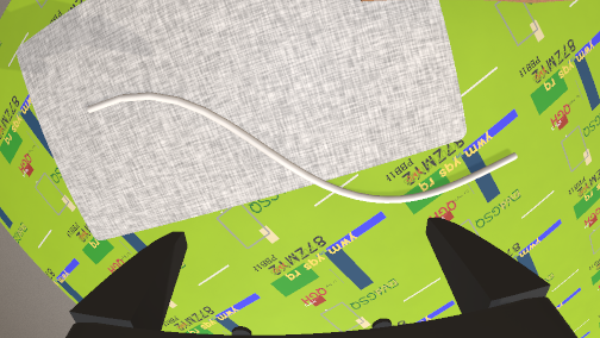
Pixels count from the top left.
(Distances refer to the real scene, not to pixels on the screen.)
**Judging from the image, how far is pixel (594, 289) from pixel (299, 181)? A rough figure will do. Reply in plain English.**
The distance from pixel (594, 289) to pixel (299, 181) is 50 cm.

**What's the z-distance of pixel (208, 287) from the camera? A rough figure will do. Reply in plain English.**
Pixel (208, 287) sits 36 cm from the camera.

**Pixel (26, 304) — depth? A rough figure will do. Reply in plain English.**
The camera sees pixel (26, 304) at a depth of 157 cm.

